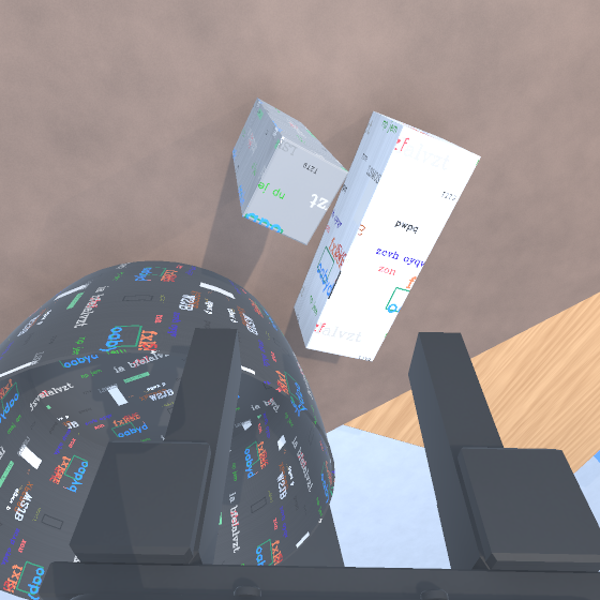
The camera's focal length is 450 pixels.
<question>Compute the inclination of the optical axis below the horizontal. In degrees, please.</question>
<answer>Roughly 58°</answer>
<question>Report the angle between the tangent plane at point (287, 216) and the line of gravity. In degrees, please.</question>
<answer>Roughly 90°</answer>
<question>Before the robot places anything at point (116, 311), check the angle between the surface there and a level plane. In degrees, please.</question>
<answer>Roughly 86°</answer>
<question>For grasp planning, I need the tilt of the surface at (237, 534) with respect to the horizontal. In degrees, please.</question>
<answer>Roughly 86°</answer>
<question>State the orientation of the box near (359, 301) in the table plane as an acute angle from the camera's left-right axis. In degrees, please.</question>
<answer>Roughly 70°</answer>
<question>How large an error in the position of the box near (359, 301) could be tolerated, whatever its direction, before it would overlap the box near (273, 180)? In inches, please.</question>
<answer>Roughly 1.7 in</answer>
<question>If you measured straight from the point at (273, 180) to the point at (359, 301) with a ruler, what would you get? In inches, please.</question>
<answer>Roughly 5.3 in</answer>
